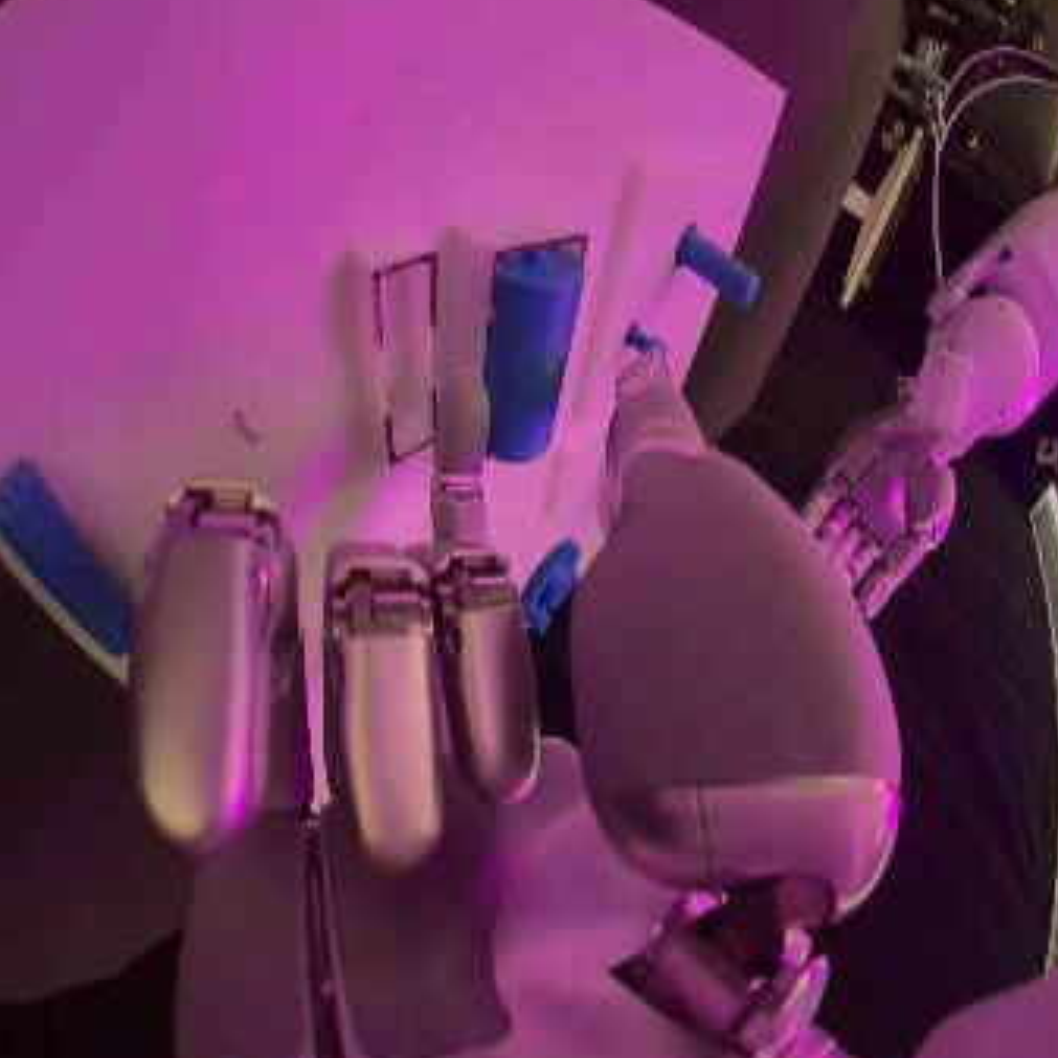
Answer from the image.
> Width of the blue cylinder at <538, 290> please.
The real width of the blue cylinder at <538, 290> is roughly 1.0 in.
> What depth would a depth sensor at the camera report for the blue cylinder at <538, 290>?
The distance from the camera to the blue cylinder at <538, 290> comes out to 4.7 in.
